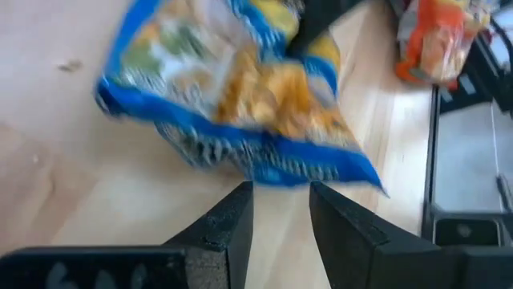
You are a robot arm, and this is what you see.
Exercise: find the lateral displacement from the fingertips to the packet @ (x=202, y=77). Left by 3.1cm
